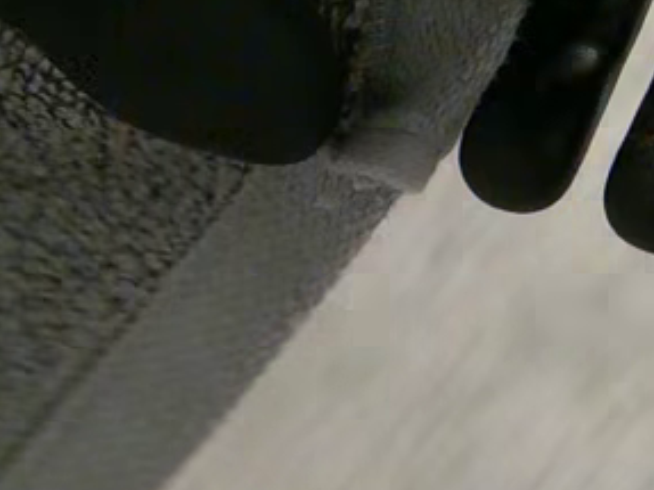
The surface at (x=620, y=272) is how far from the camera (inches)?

19.0 inches

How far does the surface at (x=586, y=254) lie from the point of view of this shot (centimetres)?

48.5 centimetres

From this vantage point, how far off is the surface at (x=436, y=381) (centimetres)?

48.3 centimetres

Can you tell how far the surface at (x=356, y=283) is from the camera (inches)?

19.3 inches

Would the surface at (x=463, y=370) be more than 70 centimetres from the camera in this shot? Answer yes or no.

no

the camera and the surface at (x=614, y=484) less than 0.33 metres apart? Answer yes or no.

no

